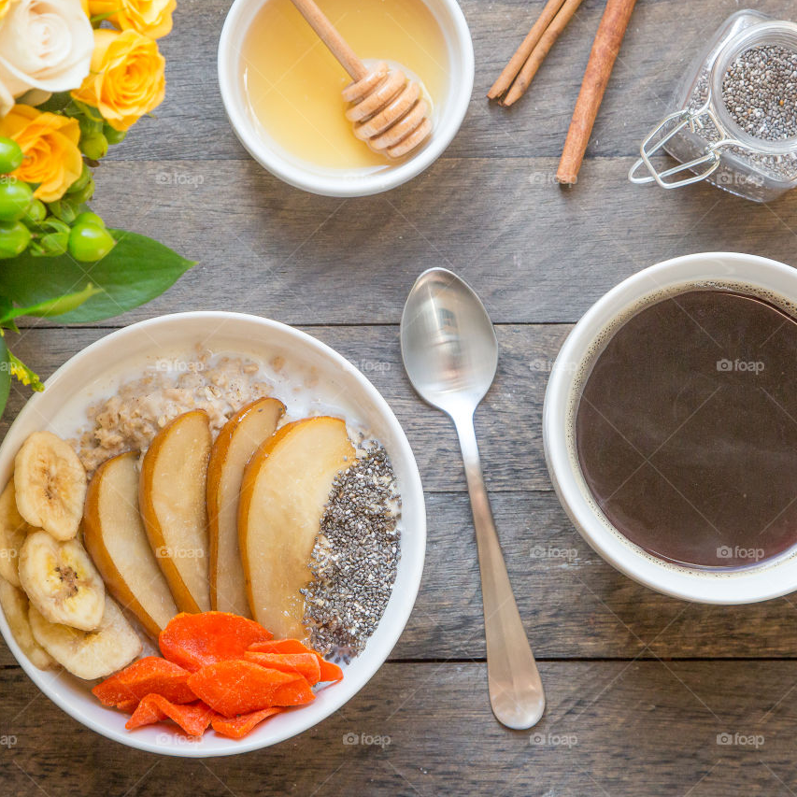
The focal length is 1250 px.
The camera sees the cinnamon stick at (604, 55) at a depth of 44.1 cm.
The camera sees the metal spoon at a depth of 44.2 cm.
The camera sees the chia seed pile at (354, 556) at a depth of 42.1 cm.
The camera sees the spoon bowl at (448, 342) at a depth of 44.1 cm.
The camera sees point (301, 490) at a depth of 41.4 cm.
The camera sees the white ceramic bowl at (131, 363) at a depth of 43.3 cm.
